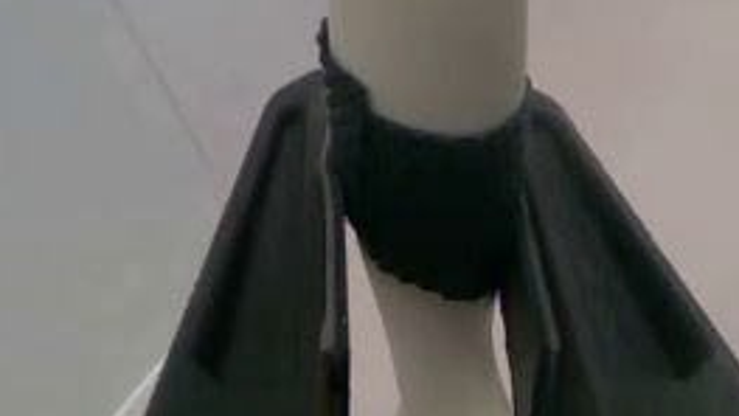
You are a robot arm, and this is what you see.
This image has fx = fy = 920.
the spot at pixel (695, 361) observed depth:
7.5 centimeters.
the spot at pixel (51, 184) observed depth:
62.2 centimeters.
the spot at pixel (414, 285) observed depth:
10.2 centimeters.
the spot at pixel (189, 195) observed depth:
72.6 centimeters.
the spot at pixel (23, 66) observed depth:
59.4 centimeters.
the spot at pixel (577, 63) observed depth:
88.9 centimeters.
